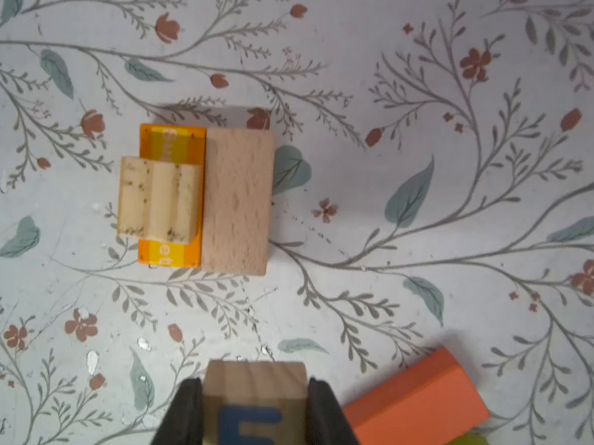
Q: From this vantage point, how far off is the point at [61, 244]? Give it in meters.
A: Looks like 0.157 m.
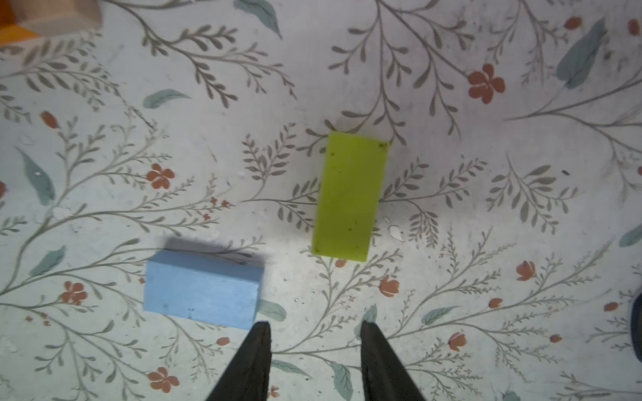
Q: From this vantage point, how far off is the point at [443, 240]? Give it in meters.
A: Looks like 0.153 m.
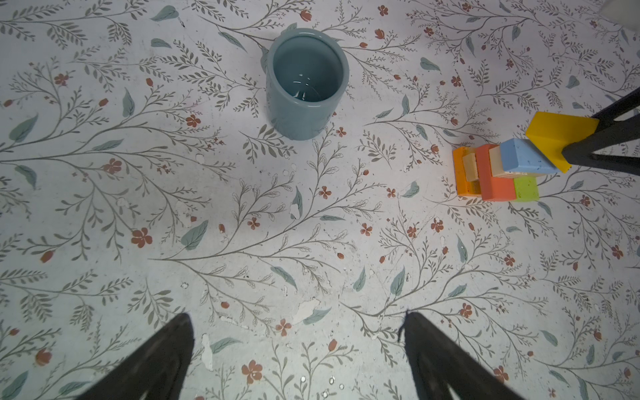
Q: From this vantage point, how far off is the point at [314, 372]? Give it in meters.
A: Looks like 0.227 m.
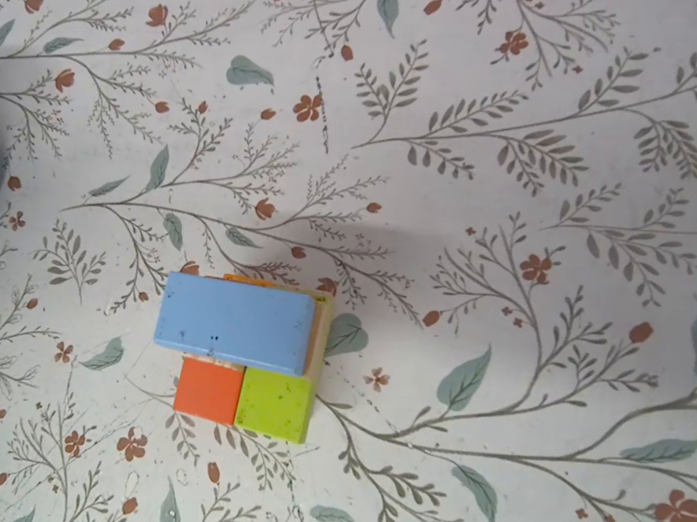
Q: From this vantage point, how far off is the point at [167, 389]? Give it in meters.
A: Looks like 0.269 m.
